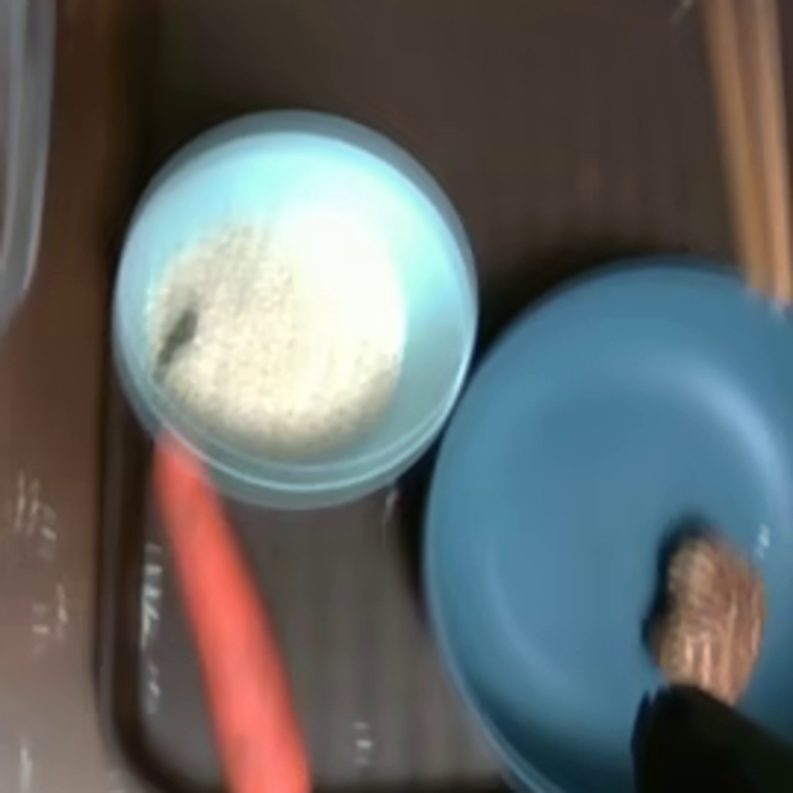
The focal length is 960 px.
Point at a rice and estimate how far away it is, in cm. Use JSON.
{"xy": [275, 302], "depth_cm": 34.4}
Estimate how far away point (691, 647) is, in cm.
35.2
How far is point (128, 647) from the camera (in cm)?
32.8
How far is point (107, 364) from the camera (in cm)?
34.1
